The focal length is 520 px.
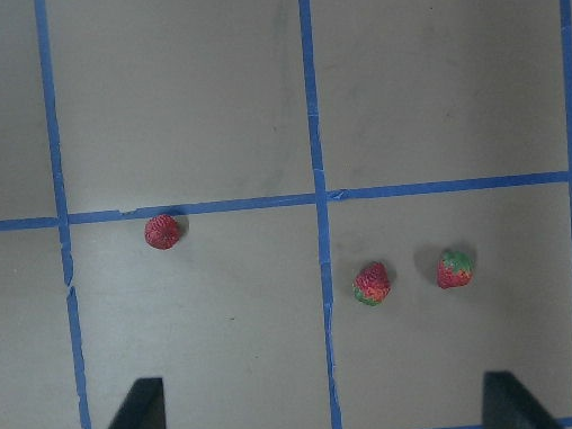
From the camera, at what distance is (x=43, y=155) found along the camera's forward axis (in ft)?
1.58

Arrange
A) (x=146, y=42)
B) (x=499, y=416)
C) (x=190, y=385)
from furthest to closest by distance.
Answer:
(x=190, y=385) → (x=146, y=42) → (x=499, y=416)

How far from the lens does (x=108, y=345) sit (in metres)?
0.50

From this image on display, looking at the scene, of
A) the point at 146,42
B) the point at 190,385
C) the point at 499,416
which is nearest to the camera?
the point at 499,416

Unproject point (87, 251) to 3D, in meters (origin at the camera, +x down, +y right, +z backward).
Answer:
(0.035, -0.188, -0.493)

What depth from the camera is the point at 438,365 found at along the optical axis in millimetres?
509

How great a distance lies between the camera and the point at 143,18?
0.47 meters

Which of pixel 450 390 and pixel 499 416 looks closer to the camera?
pixel 499 416

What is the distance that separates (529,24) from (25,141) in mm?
476

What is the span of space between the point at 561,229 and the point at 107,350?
44.6cm

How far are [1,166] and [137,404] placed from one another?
431 millimetres

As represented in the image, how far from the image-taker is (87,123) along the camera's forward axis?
0.48 metres

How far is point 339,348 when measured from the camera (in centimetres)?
50.6

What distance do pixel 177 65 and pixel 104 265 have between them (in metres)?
0.20

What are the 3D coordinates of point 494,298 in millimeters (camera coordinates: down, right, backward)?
(80, 199, -502)

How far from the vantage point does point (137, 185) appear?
1.597 ft

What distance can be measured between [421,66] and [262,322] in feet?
0.92

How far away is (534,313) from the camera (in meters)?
0.50

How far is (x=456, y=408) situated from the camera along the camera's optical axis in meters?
0.51

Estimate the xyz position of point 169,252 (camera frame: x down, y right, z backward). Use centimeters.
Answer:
(3.6, -11.0, -49.4)

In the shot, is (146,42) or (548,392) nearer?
(146,42)

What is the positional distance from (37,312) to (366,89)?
375 millimetres
